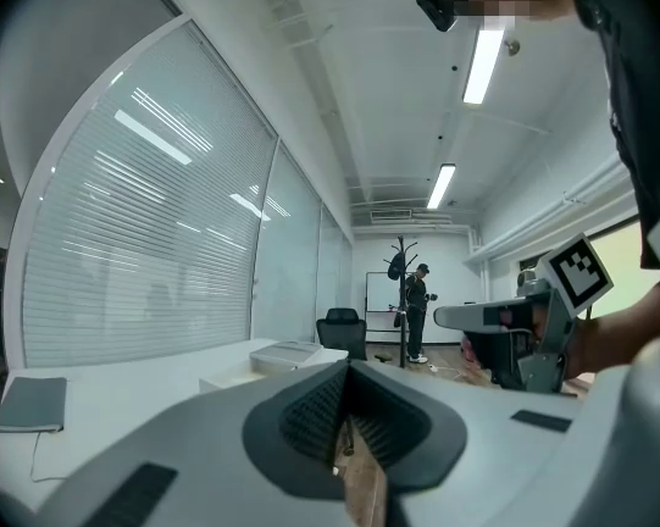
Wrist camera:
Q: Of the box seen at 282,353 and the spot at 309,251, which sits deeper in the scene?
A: spot at 309,251
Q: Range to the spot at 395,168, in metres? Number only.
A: 3.00
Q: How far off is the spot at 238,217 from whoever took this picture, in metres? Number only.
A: 1.03
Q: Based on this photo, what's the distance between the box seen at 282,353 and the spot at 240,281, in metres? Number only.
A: 0.60
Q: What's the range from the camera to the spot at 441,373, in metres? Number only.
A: 2.09
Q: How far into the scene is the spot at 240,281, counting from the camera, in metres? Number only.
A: 1.04
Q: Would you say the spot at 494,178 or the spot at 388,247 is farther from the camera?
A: spot at 388,247
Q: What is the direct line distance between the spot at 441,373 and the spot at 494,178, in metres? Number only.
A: 3.55
